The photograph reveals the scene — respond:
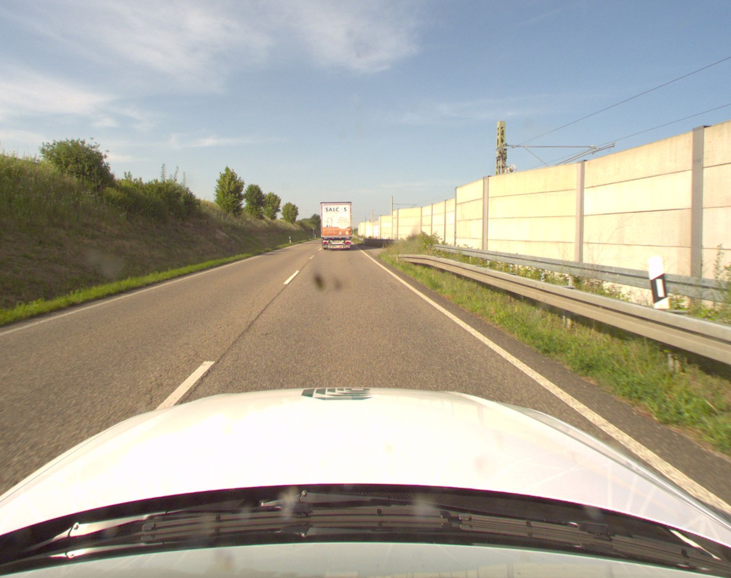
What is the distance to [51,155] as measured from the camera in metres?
20.6

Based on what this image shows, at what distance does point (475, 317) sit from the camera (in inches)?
304

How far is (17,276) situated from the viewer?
10.7 metres

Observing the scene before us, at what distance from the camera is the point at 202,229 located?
3210 centimetres

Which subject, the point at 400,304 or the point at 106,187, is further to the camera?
the point at 106,187

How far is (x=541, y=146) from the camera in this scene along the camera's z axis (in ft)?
75.4

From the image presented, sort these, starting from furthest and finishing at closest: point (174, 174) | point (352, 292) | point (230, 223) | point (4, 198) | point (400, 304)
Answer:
1. point (230, 223)
2. point (174, 174)
3. point (4, 198)
4. point (352, 292)
5. point (400, 304)

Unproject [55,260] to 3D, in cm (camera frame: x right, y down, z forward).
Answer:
(-1027, -89, 1296)

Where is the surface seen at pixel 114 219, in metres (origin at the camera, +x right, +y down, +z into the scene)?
(-12.68, -3.40, 19.71)

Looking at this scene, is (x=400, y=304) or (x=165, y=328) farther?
(x=400, y=304)

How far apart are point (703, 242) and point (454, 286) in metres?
6.33

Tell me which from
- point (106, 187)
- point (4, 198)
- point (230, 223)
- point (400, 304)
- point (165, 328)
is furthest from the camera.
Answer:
point (230, 223)

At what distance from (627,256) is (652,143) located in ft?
11.4

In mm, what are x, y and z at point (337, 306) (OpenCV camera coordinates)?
(-628, 323, 8814)

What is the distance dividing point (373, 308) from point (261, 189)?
210 ft

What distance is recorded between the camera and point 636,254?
13554 millimetres

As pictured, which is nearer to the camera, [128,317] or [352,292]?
[128,317]

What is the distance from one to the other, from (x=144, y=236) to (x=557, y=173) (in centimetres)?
1990

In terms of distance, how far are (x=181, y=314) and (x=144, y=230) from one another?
55.7 feet

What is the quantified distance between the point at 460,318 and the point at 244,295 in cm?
540

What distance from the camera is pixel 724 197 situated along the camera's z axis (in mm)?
10510

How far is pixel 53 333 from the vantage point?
621 centimetres

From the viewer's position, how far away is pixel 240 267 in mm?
17865
